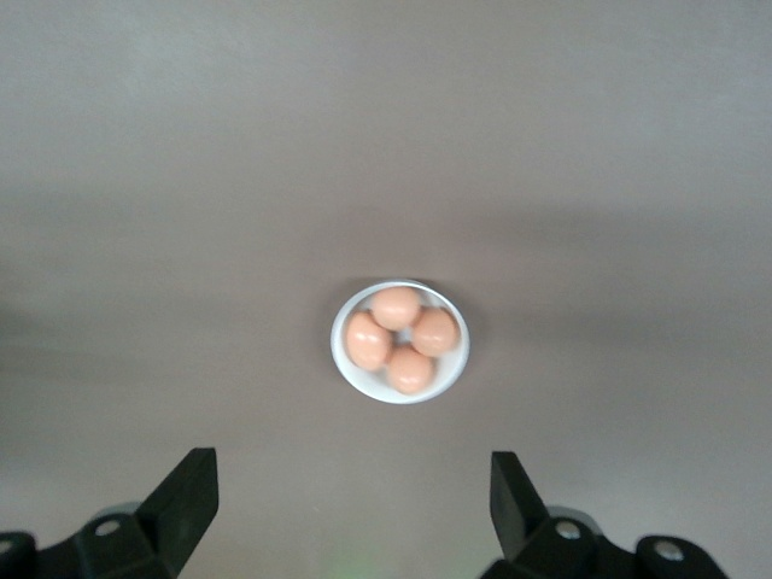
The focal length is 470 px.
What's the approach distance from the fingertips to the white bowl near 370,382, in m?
0.273 m
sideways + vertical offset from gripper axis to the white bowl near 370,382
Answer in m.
0.004 m left, 0.059 m down
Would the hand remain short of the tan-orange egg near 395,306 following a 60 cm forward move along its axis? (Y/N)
N
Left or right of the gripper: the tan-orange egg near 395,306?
Right
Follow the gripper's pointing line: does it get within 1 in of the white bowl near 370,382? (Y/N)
N
